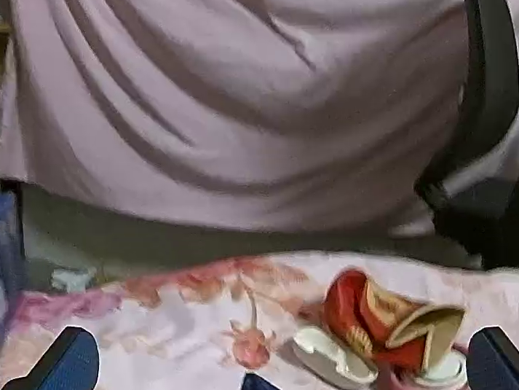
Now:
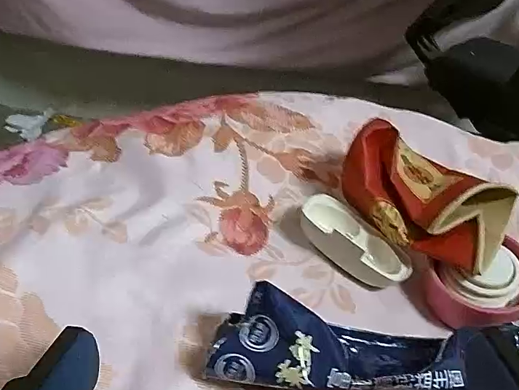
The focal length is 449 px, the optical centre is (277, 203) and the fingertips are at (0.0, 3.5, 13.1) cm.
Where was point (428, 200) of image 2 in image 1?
[391, 323]
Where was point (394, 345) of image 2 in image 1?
out of view
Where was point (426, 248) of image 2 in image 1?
[387, 358]
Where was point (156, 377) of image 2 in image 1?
out of view
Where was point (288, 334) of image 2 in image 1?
out of view
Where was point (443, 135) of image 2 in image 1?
[420, 274]
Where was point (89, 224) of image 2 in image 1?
[139, 346]
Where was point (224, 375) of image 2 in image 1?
out of view
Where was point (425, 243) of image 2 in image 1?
[386, 355]
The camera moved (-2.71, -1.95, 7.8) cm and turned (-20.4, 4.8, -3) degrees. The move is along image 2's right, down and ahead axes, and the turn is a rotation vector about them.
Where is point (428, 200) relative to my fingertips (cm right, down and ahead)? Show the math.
In image 1: (391, 323)
Lens distortion: small
With the camera's turn undone = (391, 323) rotated by (20.4, -4.8, 3) degrees = (346, 164)
Disparity in x = 346 − 428 = -82 px
Pixels from centre = 346 − 277 = 69 px
Depth = (focal length × move right − pixels from centre × move ahead) ÷ disparity = (449 × (-2.71) − 69 × 7.8) ÷ (-82) = (-1216.79 − 538.2) ÷ (-82) = -1754.99 ÷ (-82) = 21.4 cm
Right of the camera ≈ 7.5 cm
Down from the camera ≈ -0.2 cm
Offset = (right, down, depth) − fingertips = (7.5, -0.2, 21.4) − (0.0, 3.5, 13.1) = (7.5, -3.7, 8.3) cm
Would closing now pinch that exact spot? no
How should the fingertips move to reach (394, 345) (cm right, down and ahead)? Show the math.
In image 1: out of view, so can't triangulate
Depth by eye ≈ 14.3 cm
Right of the camera ≈ 4.0 cm
Down from the camera ≈ 4.8 cm
Offset = (right, down, depth) − fingertips = (4.0, 4.8, 14.3) − (0.0, 3.5, 13.1) = (4.0, 1.3, 1.2) cm
Would closing now pinch that exact spot? maybe
